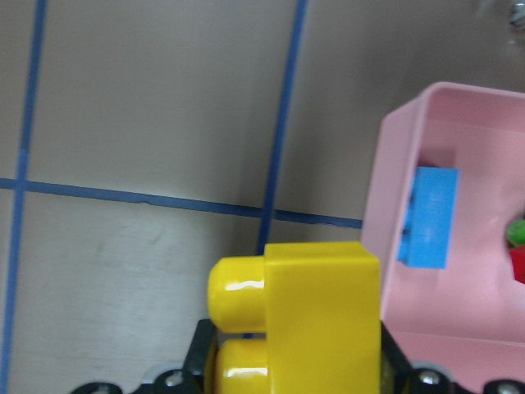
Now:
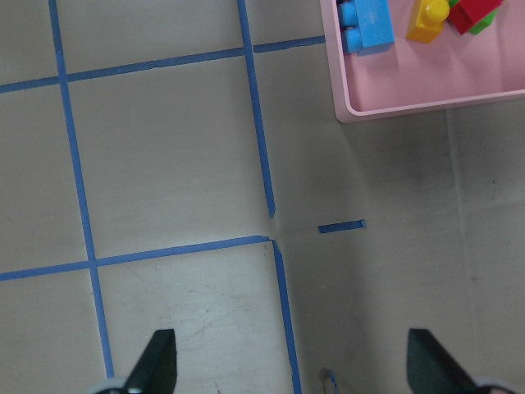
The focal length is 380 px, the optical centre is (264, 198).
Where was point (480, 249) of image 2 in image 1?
out of view
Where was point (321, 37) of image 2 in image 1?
[359, 221]
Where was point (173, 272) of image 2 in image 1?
out of view
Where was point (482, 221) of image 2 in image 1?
out of view
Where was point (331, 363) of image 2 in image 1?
out of view
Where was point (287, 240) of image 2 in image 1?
out of view
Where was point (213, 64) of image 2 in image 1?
[220, 219]
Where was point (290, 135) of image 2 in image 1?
hidden
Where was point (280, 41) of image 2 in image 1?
[309, 213]
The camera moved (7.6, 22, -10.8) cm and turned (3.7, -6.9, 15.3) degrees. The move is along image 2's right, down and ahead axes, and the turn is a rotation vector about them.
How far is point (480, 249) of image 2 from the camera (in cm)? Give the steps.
Match in image 1: out of view, so can't triangulate
Depth ≈ 48.7 cm
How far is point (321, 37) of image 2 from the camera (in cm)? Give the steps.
Match in image 1: (359, 221)
Lens distortion: small
Without the rotation = (359, 221) rotated by (-3.7, 6.9, -15.3) degrees = (416, 214)
Shift in y = 214 − 37 = 177 px
Pixels from centre = 214 − 198 = 16 px
Depth = (focal length × move down − pixels from centre × move ahead) / shift = (380 × 22 − 16 × (-10.8)) / 177 = (8360 − (-172.8)) / 177 = 8532.8 / 177 = 48.2 cm
